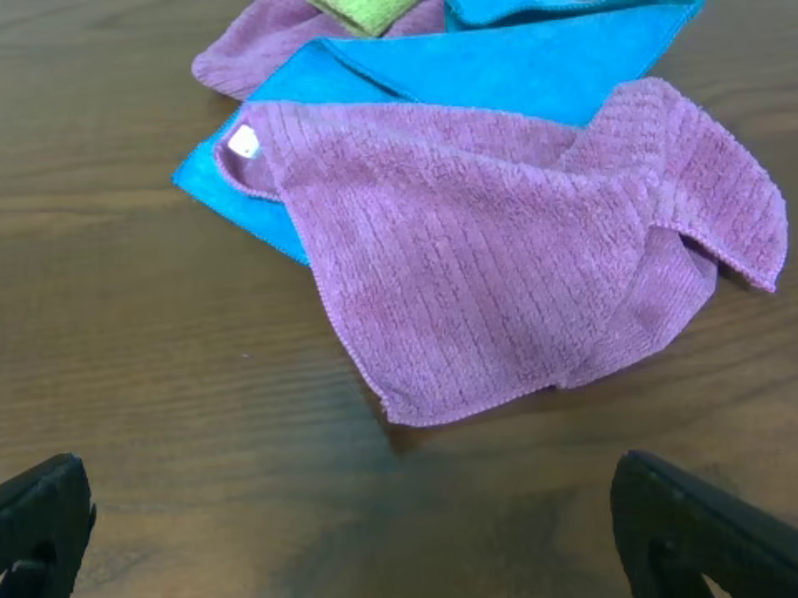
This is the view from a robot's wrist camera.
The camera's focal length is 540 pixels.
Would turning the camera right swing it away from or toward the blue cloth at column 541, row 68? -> toward
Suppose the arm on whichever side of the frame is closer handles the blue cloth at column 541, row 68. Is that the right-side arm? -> yes
